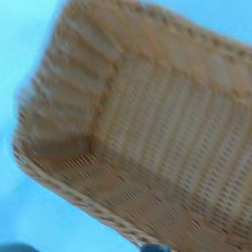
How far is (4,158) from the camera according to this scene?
674 mm

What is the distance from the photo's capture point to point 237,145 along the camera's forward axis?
53.4cm

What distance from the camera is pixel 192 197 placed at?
1.791 ft

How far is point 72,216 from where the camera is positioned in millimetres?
623

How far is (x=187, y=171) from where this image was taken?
552 millimetres

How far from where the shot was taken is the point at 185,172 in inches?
21.76

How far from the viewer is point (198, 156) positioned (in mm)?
550

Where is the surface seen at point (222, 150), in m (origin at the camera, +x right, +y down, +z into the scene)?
(0.106, 0.027, 0.540)

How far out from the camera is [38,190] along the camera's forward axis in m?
0.648

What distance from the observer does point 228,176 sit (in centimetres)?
53.5
